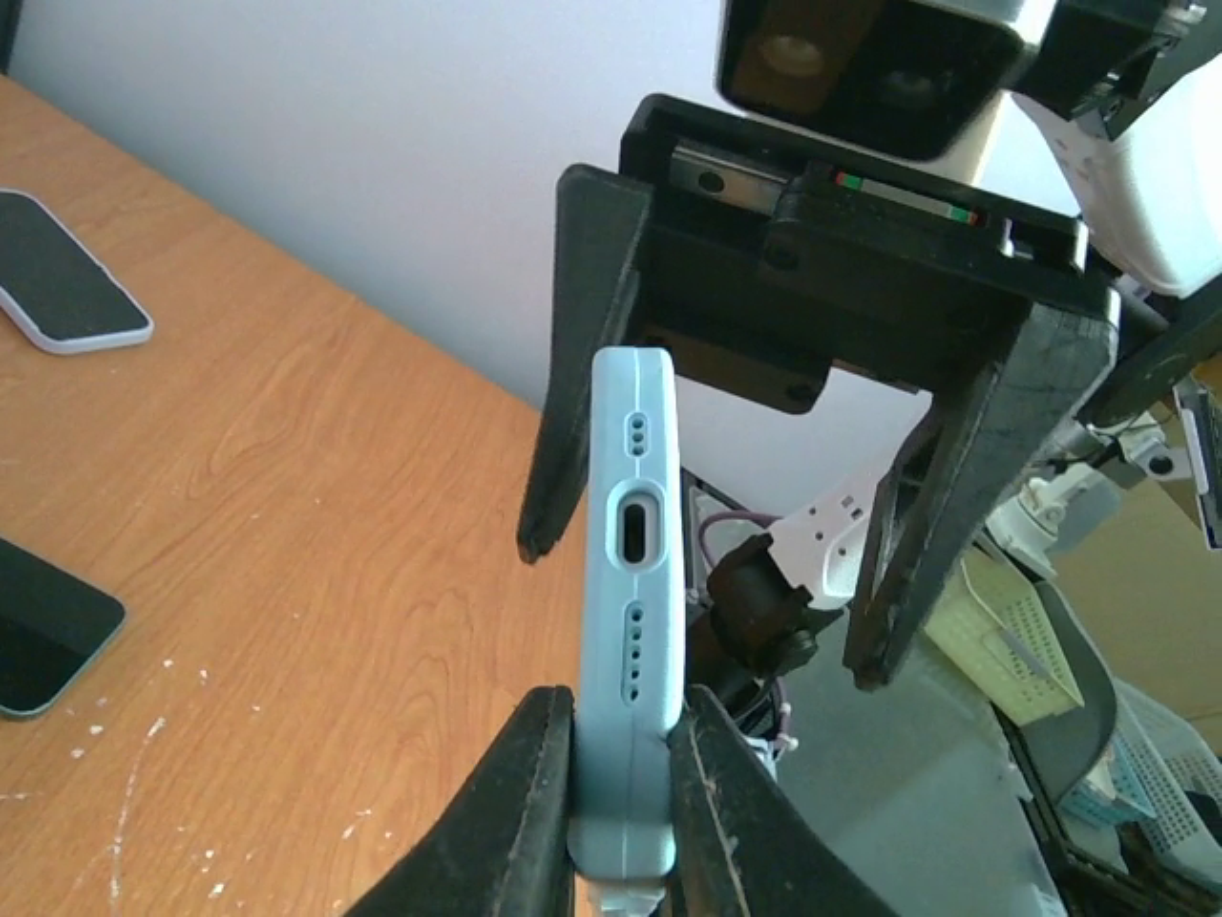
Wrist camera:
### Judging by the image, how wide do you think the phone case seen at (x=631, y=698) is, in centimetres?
1.2

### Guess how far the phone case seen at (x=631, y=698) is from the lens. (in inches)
3.2

